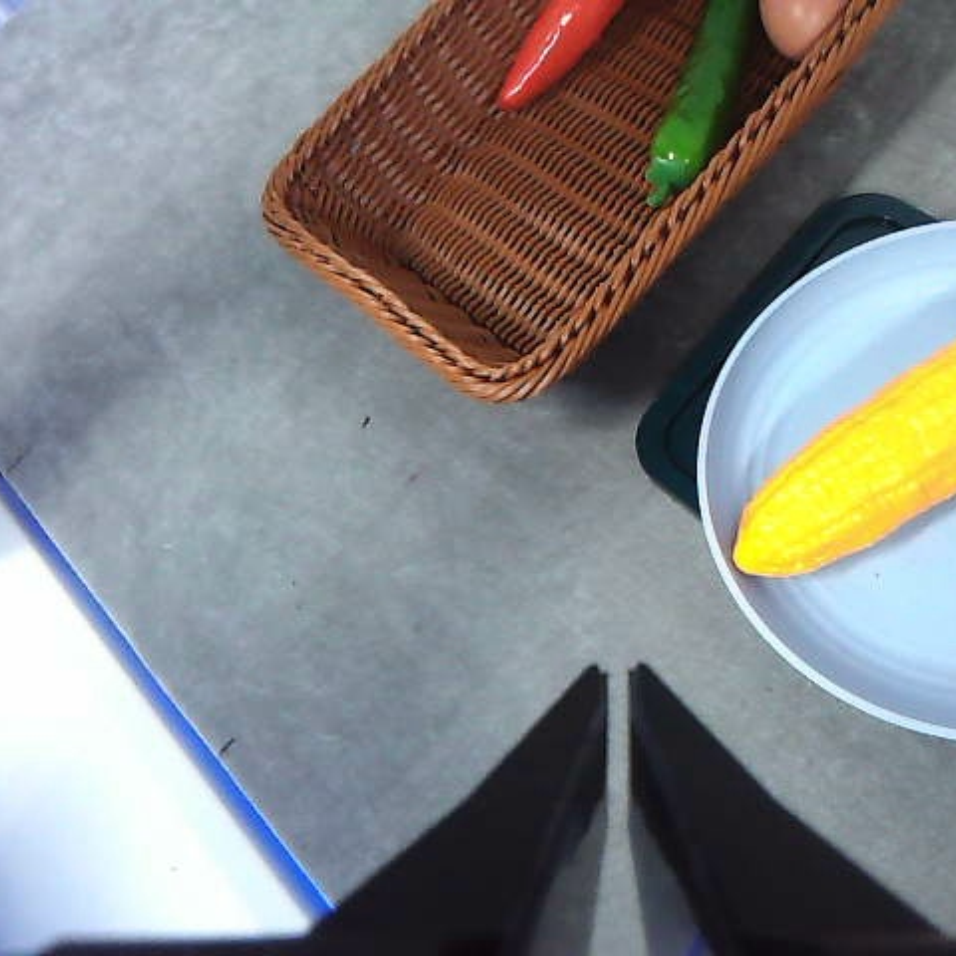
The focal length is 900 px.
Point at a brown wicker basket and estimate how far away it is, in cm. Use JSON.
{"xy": [480, 241], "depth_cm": 43.9}
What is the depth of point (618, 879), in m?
0.328
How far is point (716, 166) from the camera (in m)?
0.354
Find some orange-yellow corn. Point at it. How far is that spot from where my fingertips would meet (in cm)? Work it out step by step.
Where the fingertips would meet: at (620, 690), depth: about 12.3 cm
Orange-yellow corn: at (913, 443), depth: about 30.5 cm
Forward = object depth - fingertip depth = 30.5 - 12.3 = 18.2 cm
Right of the fingertips: about 10.1 cm
Down from the fingertips: about -4.1 cm
Distance = sqrt(forward^2 + right^2 + down^2) = sqrt(18.2^2 + 10.1^2 + (-4.1)^2) = 21.2 cm
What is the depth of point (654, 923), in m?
0.096
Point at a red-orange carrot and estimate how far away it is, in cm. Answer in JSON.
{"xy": [556, 46], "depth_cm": 43.9}
